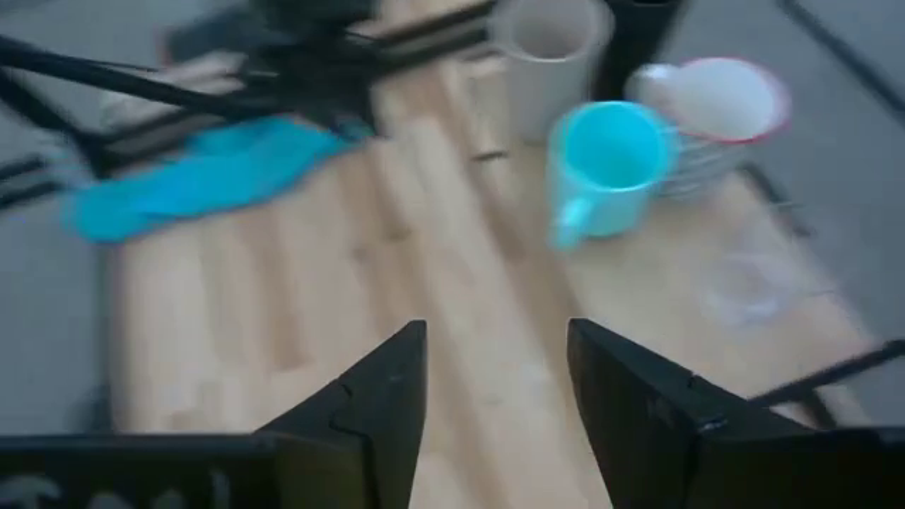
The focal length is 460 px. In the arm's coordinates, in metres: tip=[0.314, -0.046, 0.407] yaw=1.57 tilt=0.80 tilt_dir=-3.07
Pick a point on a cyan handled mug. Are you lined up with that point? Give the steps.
Cyan handled mug: pixel (614, 143)
Spot straight below the gripper: (493, 441)
Gap right in the image: about 0.108 m
Gap up in the image: about 0.221 m
Image right, in the arm's axes = (cos(yaw), sin(yaw)) = (cos(1.57), sin(1.57)) = (0.001, 1.000)
Image up, in the arm's axes = (-sin(yaw), cos(yaw)) = (-1.000, 0.001)
Move = gap right * image right + gap up * image up = 0.108 * (0.001, 1.000) + 0.221 * (-1.000, 0.001) = (-0.221, 0.108) m
New position = tip + move = (0.314, -0.046) + (-0.221, 0.108) = (0.093, 0.062) m
Distance to move = sqrt((-0.221)^2 + 0.108^2) = 0.246 m
Lined up (within 0.02 m)? 0.246 >= 0.02, so no
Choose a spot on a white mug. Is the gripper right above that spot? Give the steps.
White mug: pixel (721, 98)
Spot straight below the gripper: (493, 441)
Gap right in the image: about 0.179 m
Gap up in the image: about 0.227 m
Image right, in the arm's axes = (cos(yaw), sin(yaw)) = (cos(1.57), sin(1.57)) = (0.001, 1.000)
Image up, in the arm's axes = (-sin(yaw), cos(yaw)) = (-1.000, 0.001)
Move = gap right * image right + gap up * image up = 0.179 * (0.001, 1.000) + 0.227 * (-1.000, 0.001) = (-0.227, 0.179) m
New position = tip + move = (0.314, -0.046) + (-0.227, 0.179) = (0.087, 0.133) m
Distance to move = sqrt((-0.227)^2 + 0.179^2) = 0.289 m
Lined up (within 0.02 m)? 0.289 >= 0.02, so no
